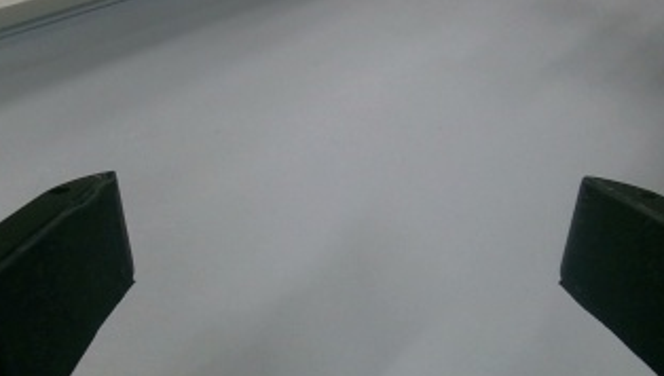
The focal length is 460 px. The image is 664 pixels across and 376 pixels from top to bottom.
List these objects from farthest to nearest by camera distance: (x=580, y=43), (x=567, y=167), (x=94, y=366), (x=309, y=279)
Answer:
1. (x=580, y=43)
2. (x=567, y=167)
3. (x=309, y=279)
4. (x=94, y=366)

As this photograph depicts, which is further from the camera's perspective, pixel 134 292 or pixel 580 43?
pixel 580 43

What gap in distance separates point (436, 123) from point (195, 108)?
0.381 feet

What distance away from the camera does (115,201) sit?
0.084 meters

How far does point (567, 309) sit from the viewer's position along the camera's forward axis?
0.181 metres

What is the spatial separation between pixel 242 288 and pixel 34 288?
0.326 feet

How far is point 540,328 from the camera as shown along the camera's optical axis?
17.4 centimetres

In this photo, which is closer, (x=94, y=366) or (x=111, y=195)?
(x=111, y=195)

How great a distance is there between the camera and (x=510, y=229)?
0.200 m

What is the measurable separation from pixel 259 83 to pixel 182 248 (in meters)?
0.096

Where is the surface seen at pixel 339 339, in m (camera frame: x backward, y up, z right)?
(-0.156, -0.052, 0.002)

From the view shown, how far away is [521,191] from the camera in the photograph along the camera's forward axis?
8.45 inches

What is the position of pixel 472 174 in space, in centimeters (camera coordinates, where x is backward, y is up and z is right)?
(-21.5, 0.6, 6.5)

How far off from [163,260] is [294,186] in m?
0.060

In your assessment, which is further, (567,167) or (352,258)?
(567,167)

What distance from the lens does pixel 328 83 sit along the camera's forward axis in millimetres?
234

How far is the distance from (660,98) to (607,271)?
0.254 metres

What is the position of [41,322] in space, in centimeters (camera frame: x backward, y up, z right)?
(-6.5, -2.0, -4.3)

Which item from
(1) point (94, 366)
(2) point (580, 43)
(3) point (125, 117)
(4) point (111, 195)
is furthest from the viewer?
(2) point (580, 43)

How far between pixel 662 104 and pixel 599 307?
250 mm

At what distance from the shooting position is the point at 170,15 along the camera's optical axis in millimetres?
242

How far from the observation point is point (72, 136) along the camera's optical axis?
0.607 ft

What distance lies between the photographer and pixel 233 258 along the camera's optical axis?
0.167 m
